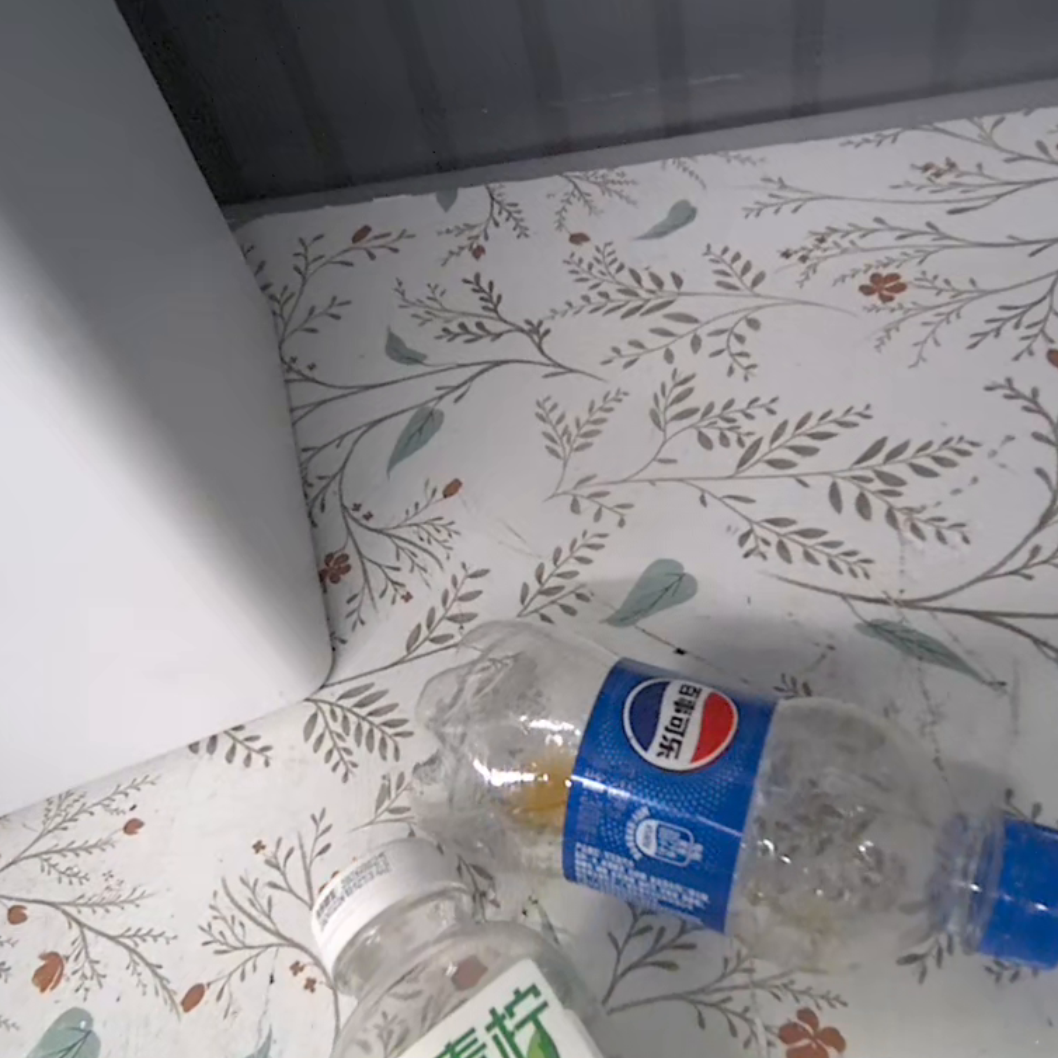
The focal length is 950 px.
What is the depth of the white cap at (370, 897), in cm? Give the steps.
Actual size ≈ 3.6 cm
Edge pixels: (315, 933), (441, 853)
Size in the image = √((441 − 315)² + (933 − 853)²) = 149 px
Depth = focal length × actual size / size in the image = 950 × 3.6 / 149 = 23.0 cm
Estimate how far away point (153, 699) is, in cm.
28.9
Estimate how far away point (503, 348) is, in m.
0.373
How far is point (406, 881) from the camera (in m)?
0.238
